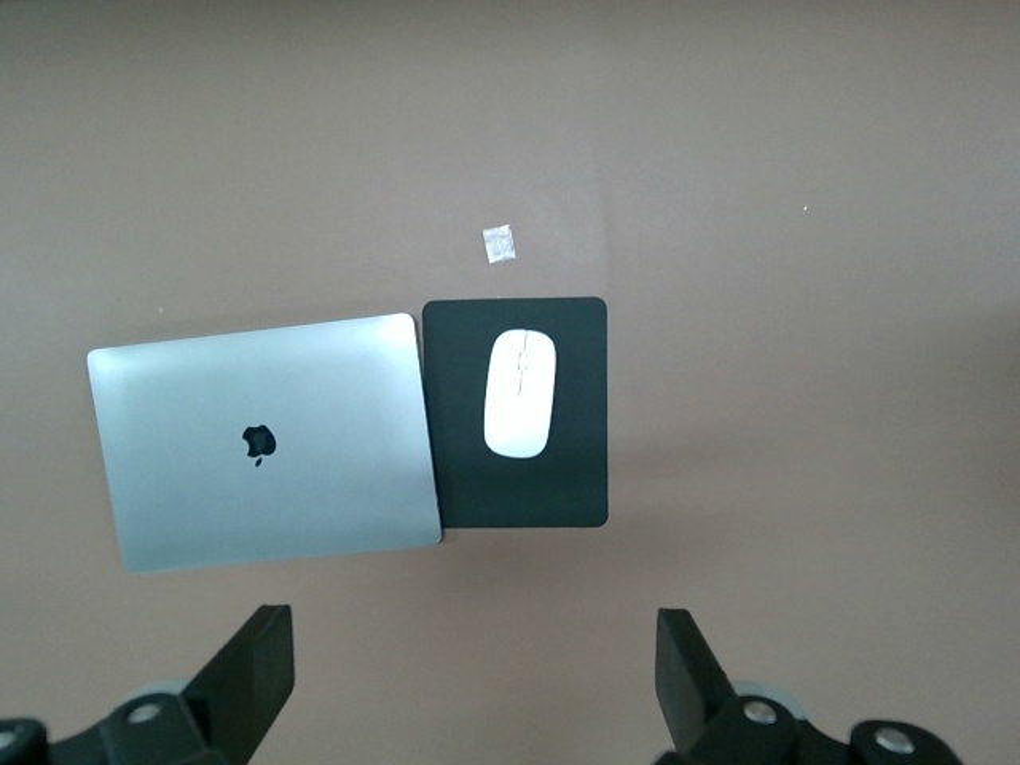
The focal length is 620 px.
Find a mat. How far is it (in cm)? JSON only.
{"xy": [574, 478], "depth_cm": 55.7}
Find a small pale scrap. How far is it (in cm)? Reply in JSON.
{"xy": [501, 243], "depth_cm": 53.9}
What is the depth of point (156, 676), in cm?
59.5
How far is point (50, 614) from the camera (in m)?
0.593
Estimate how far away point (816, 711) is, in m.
0.572
